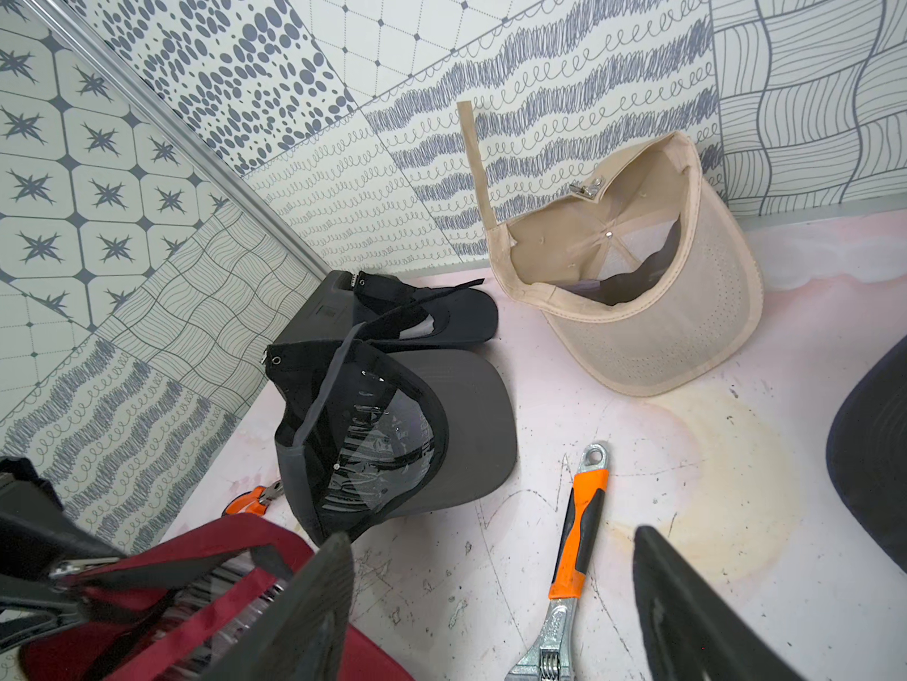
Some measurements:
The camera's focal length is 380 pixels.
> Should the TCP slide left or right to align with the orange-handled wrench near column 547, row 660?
Hmm, right.
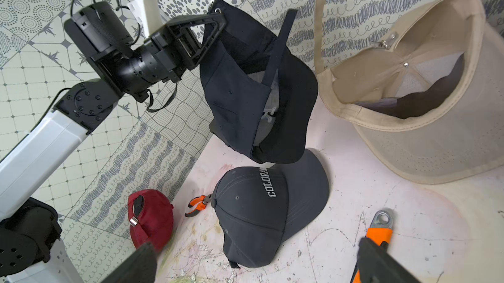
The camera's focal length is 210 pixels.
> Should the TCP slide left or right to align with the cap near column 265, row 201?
Hmm, right.
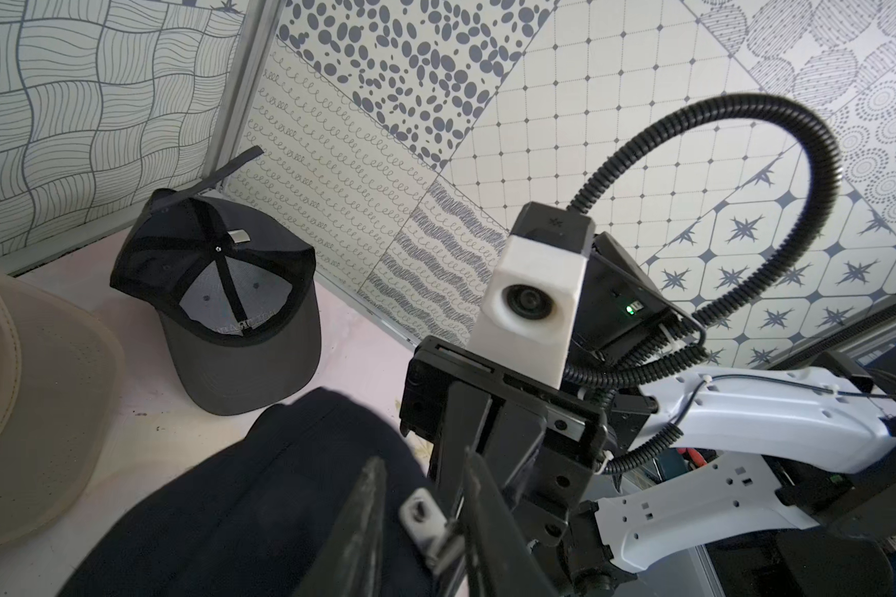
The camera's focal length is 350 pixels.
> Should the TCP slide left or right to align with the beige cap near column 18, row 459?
Hmm, left.
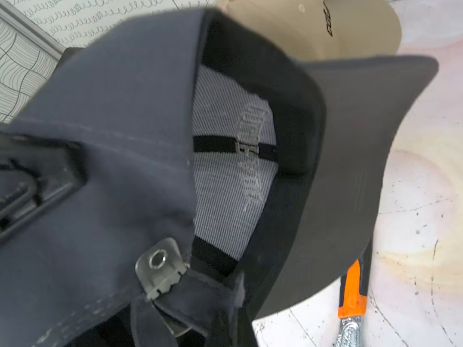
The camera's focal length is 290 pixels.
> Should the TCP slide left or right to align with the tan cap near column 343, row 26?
Hmm, right.
